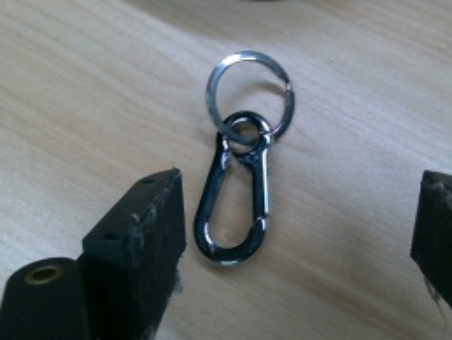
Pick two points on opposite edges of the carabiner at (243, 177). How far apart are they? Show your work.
Real size ≈ 4.8 cm
Opposite edges: (220, 262), (260, 115)
Size in the image = √((260 - 220)² + (262 - 115)²) = 152 px
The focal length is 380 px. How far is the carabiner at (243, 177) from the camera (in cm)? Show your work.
Depth = focal length × real size / size in the image = 380 × 4.8 / 152 = 12.0 cm
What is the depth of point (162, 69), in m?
0.132
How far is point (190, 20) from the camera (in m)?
0.136
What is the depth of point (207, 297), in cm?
11.8
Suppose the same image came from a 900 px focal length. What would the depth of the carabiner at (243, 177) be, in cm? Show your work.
Depth = focal length × real size / size in the image = 900 × 4.8 / 152 = 28.4 cm
